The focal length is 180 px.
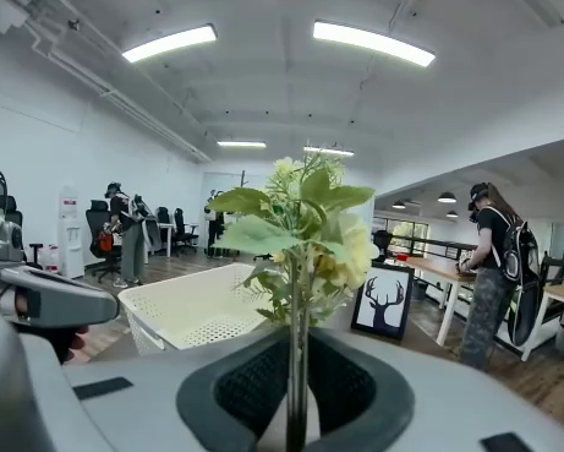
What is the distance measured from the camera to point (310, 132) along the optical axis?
4743 mm

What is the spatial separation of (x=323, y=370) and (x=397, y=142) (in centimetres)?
505.8

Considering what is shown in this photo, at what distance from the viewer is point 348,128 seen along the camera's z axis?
425.0cm

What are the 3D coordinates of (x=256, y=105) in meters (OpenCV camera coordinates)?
(-0.658, -2.859, 4.048)

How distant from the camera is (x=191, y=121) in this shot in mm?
4203

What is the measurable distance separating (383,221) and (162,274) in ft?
17.24

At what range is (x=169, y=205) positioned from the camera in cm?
450.4

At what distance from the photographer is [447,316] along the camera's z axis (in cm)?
113.5

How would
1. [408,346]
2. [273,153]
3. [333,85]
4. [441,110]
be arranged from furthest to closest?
[273,153] > [333,85] > [441,110] > [408,346]

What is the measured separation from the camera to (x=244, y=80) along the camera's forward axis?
10.500ft

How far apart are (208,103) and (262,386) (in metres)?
5.29

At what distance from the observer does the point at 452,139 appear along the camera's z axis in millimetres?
2075

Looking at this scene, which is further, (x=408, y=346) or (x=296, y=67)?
(x=296, y=67)

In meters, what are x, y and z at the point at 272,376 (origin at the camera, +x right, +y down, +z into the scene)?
(-0.007, 0.078, 0.079)

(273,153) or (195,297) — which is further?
(273,153)

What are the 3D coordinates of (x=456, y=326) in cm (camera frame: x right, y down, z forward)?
(215.9, 123.9, 151.3)

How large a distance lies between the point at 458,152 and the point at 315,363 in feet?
11.29

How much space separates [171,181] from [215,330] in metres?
5.12

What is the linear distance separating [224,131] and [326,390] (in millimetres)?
6022

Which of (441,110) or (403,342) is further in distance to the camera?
(441,110)

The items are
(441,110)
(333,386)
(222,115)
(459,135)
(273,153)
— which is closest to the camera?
(333,386)

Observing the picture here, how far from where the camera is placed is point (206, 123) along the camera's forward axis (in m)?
4.75

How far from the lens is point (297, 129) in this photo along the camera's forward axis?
182.76 inches
